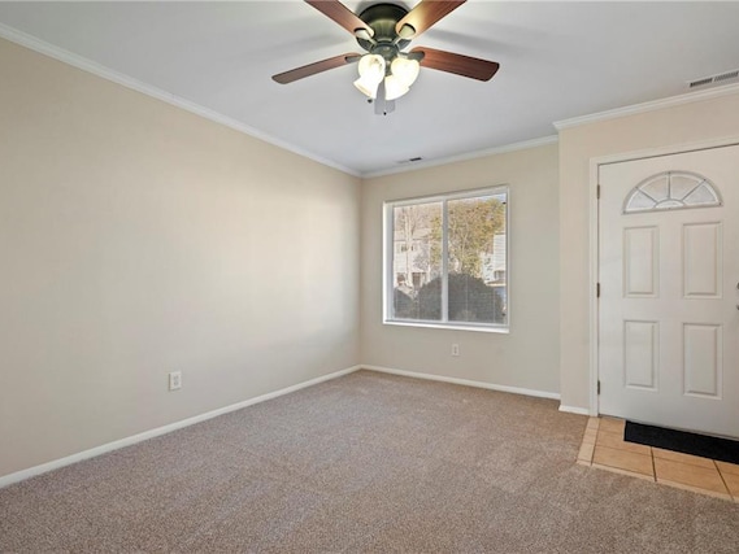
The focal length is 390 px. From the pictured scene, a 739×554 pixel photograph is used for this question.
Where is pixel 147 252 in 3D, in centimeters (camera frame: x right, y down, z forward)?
(-157, -17, 273)

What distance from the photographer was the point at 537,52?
2.25 m

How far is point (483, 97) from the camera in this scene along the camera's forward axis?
2.81 meters

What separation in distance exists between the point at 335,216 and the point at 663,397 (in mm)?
3434

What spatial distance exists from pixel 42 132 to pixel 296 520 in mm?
2543

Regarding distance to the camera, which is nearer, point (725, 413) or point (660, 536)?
point (660, 536)

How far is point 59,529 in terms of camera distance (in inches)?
67.8

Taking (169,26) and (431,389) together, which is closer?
(169,26)

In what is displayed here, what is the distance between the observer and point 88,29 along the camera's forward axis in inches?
82.2

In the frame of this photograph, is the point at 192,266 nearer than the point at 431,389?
Yes

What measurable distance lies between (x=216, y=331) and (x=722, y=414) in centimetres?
380

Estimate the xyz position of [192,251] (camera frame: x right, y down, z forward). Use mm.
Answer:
(-1376, -202, 3013)

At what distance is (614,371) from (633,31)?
2.36 m

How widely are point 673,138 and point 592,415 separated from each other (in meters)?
2.21

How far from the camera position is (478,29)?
205cm

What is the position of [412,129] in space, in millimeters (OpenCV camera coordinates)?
(378, -1299, 3385)

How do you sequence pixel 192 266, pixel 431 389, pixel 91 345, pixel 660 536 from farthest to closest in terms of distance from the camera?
pixel 431 389, pixel 192 266, pixel 91 345, pixel 660 536

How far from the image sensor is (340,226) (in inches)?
178

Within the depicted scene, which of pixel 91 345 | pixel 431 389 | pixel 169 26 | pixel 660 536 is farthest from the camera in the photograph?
pixel 431 389

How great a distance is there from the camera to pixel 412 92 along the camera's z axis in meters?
2.76

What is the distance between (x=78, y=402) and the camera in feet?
7.79

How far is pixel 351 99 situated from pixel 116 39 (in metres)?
1.45

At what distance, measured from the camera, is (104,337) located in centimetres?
249
